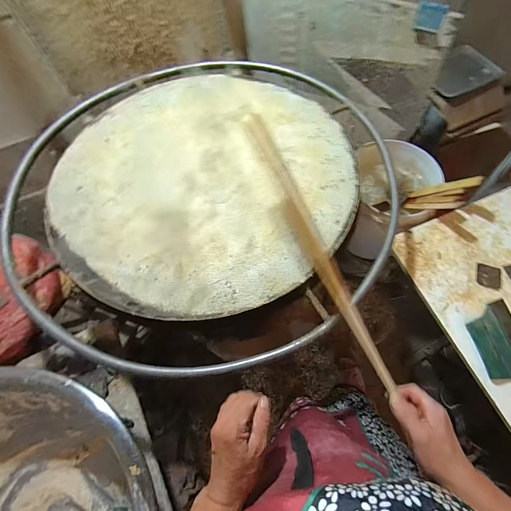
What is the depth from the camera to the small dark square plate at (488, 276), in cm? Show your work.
Edge pixels: (488, 265), (488, 288)
True size across the view ≈ 5.8 cm
Size in pixels = 288 - 265 = 23 px
Focal length ≈ 290 px
Depth = focal length × true size / size in pixels = 290 × 5.8 / 23 = 73.1 cm
